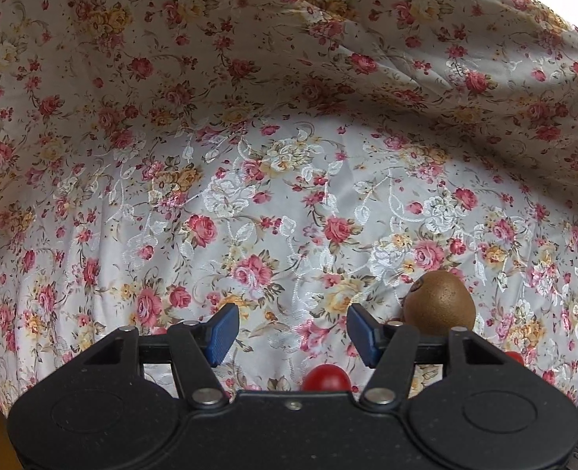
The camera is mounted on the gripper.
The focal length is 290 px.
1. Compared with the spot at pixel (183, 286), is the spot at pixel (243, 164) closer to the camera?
No
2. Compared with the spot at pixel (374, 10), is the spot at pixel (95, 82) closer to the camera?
No
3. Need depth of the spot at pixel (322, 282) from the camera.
216 mm
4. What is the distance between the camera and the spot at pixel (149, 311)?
200 mm
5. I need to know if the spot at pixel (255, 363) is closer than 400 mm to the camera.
Yes
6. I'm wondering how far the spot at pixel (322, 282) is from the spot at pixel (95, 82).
310 mm
